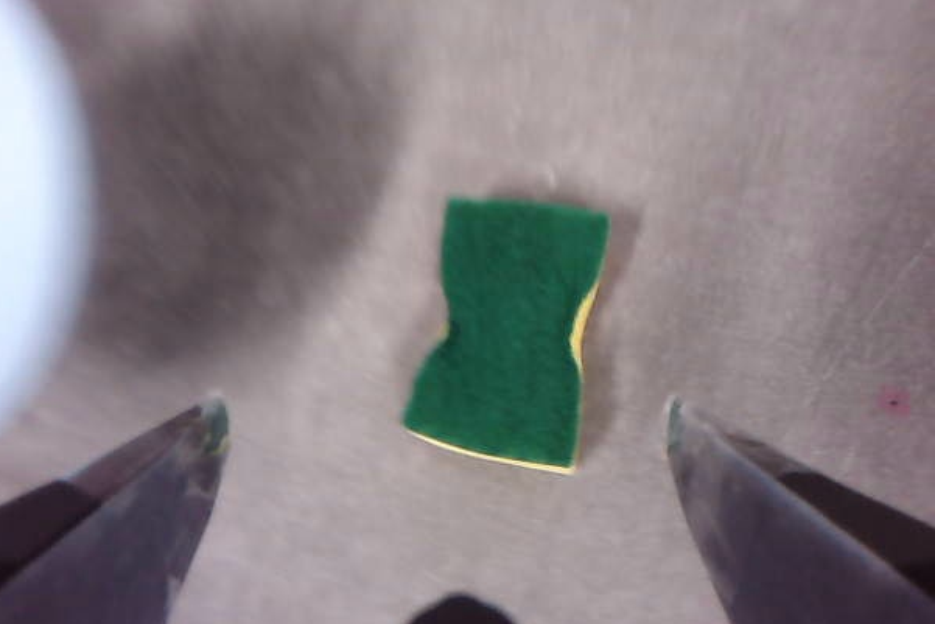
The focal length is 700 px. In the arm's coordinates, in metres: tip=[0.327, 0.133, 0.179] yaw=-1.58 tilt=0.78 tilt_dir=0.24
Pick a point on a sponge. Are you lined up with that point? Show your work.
Sponge: pixel (497, 391)
Going straight down, the gripper lands at: (540, 491)
Gap right in the picture: about -0.010 m
Gap up in the picture: about 0.033 m
Picture right, in the arm's axes = (cos(yaw), sin(yaw)) = (cos(-1.58), sin(-1.58)) = (-0.009, -1.000)
Picture up, in the arm's axes = (-sin(yaw), cos(yaw)) = (1.000, -0.009)
Move = gap right * picture right + gap up * picture up = -0.010 * (-0.009, -1.000) + 0.033 * (1.000, -0.009) = (0.033, 0.010) m
Goal = tip + move = (0.327, 0.133) + (0.033, 0.010) = (0.360, 0.143) m
Distance to move = sqrt(0.033^2 + 0.010^2) = 0.034 m
Lined up (within 0.02 m)? 0.034 >= 0.02, so no
